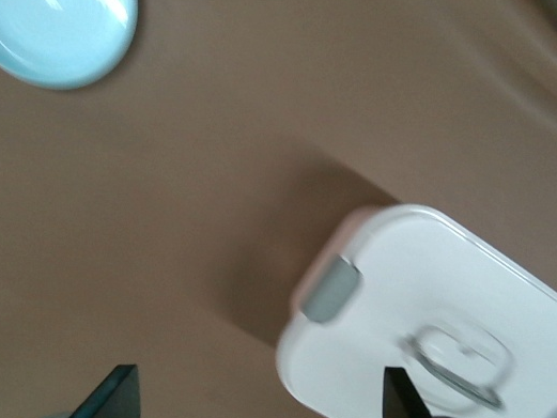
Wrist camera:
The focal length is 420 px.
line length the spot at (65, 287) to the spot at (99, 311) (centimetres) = 5
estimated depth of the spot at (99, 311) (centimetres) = 54
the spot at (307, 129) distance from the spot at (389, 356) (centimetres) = 28
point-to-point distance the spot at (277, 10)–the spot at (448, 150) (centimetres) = 27
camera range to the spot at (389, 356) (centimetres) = 40
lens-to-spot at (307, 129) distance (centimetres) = 51
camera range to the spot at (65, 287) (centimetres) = 53
